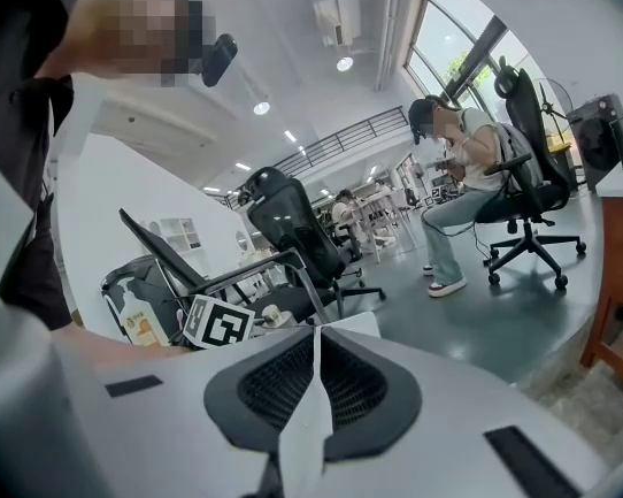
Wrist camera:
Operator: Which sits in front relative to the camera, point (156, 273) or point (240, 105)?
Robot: point (156, 273)
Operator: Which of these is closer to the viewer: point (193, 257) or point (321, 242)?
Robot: point (321, 242)
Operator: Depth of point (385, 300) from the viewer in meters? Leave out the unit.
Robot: 1.17
